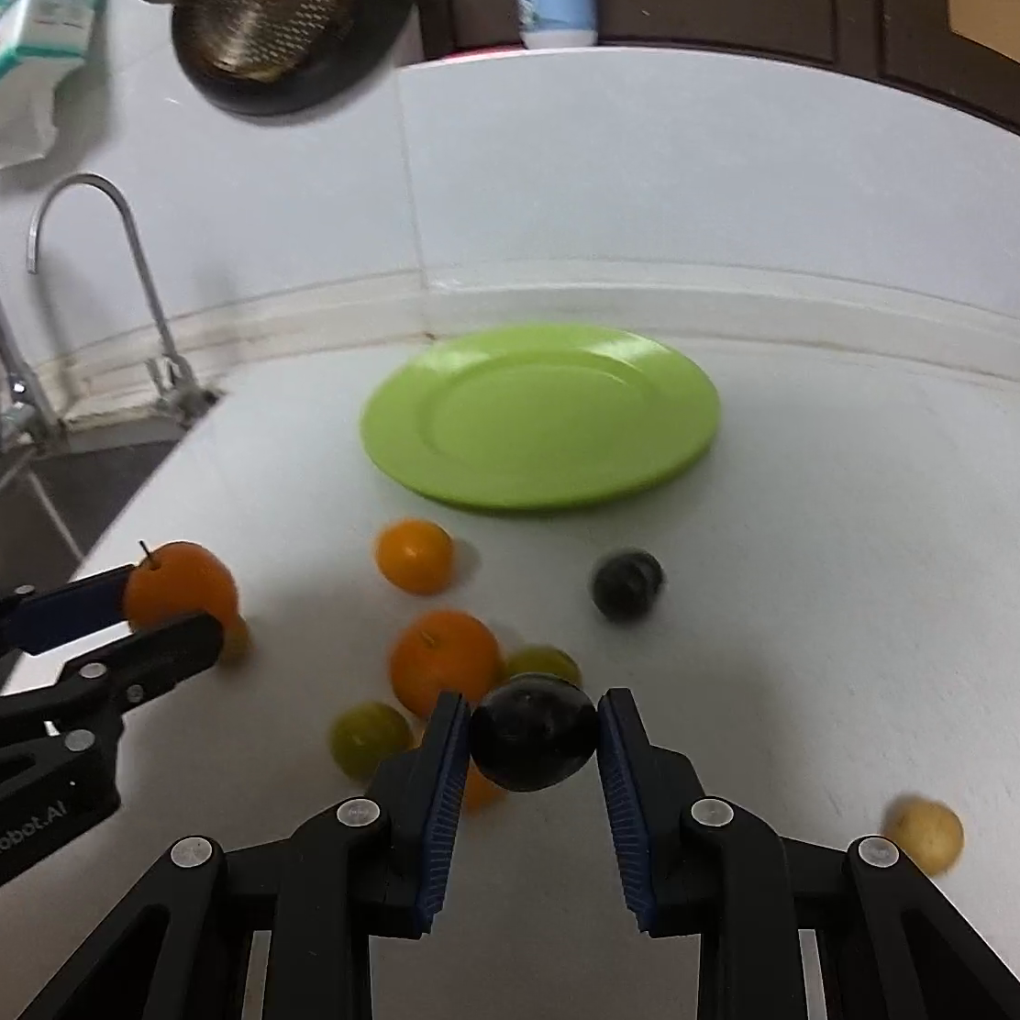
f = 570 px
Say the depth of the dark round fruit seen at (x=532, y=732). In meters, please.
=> About 0.109 m
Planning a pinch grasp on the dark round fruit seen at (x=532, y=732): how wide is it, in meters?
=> About 0.028 m
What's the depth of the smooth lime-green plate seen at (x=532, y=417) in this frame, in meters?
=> About 0.342 m
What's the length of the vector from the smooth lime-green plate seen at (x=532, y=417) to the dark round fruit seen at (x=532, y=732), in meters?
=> About 0.261 m
